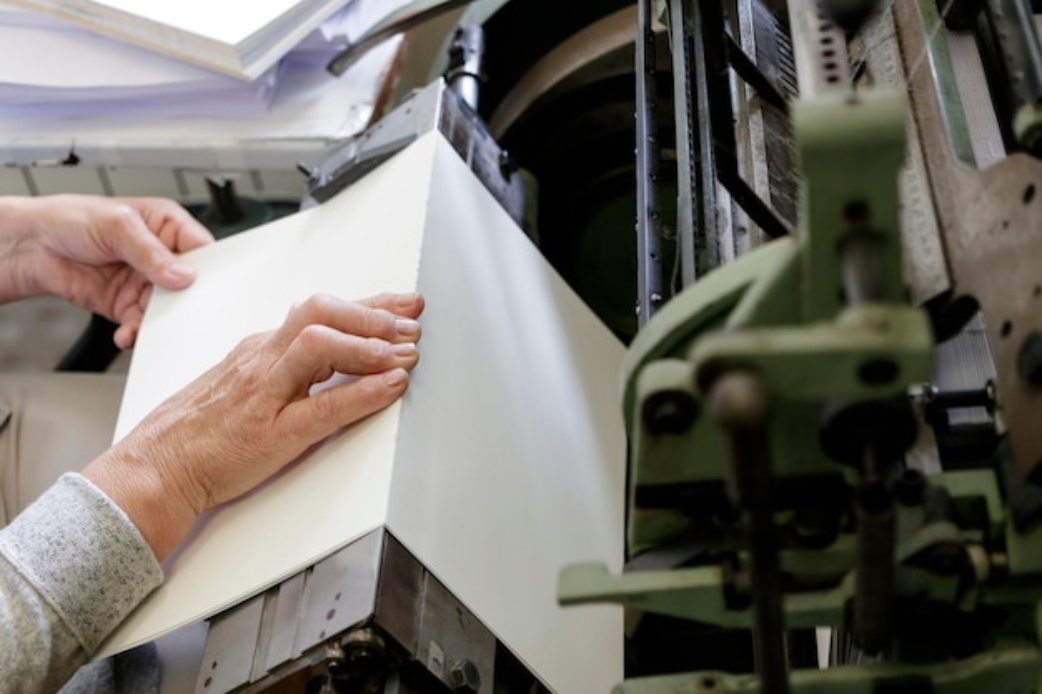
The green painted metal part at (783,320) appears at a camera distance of 40.7in.
